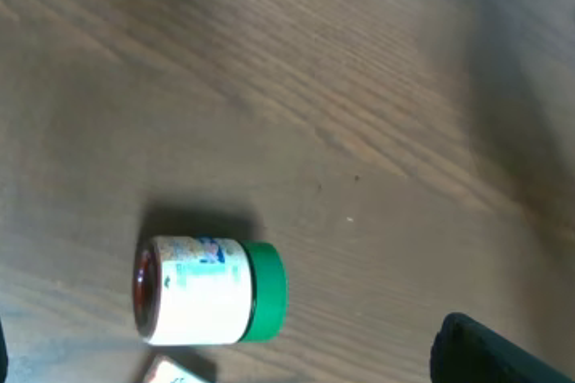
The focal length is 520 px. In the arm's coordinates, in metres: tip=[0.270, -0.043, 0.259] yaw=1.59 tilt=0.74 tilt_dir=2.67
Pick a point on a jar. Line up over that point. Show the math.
Jar: at (209, 282)
Where the gripper would land: (51, 275)
Gap right in the image ≈ 0.083 m
Gap up in the image ≈ -0.001 m
Image right, in the arm's axes = (cos(yaw), sin(yaw)) = (cos(1.59), sin(1.59)) = (-0.019, 1.000)
Image up, in the arm's axes = (-sin(yaw), cos(yaw)) = (-1.000, -0.019)
Move = gap right × image right + gap up × image up = 0.083 × (-0.019, 1.000) + (-0.001) × (-1.000, -0.019) = (-0.001, 0.083) m
Target = tip + move = (0.270, -0.043) + (-0.001, 0.083) = (0.269, 0.040) m
Length of the move = √((-0.001)² + 0.083²) = 0.083 m
Already lined up (within 0.02 m)? 0.083 ≥ 0.02, so no
